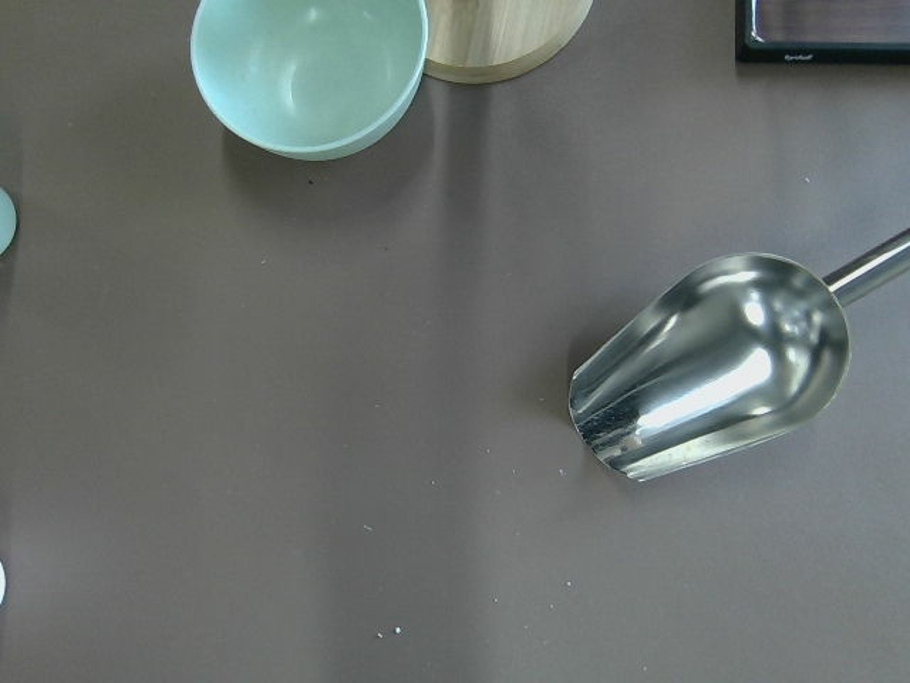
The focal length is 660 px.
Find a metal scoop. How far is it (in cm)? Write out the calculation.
Pixel: (713, 367)
Edge pixels: (718, 257), (777, 436)
Size in pixels = √((777 - 718)² + (436 - 257)²) = 188 px
Physical size ≈ 9.8 cm
Distance = focal length · physical size / size in pixels = 660 · 9.8 / 188 = 34.4 cm
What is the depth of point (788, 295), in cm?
34.3
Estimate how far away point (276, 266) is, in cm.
41.0
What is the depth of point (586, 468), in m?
0.381
